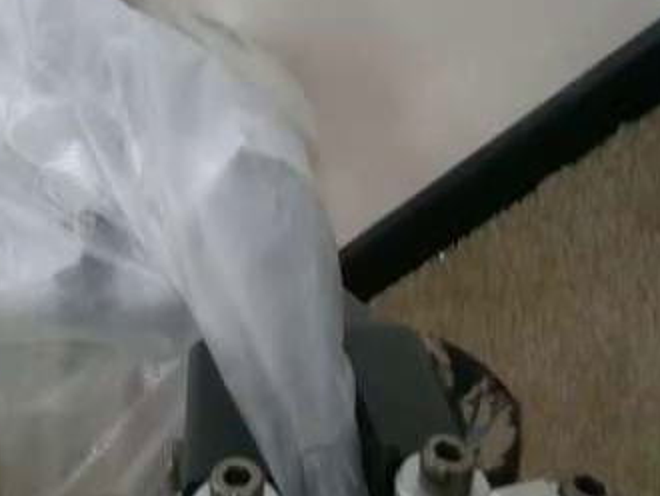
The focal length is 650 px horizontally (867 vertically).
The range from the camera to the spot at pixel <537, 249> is 50.5 cm.
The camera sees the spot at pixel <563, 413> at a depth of 44.3 cm.
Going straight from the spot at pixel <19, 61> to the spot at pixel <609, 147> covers 46.6 cm.
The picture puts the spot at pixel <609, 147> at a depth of 50.8 cm.
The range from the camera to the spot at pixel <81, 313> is 12.7 cm.
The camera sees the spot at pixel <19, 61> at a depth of 11.8 cm.
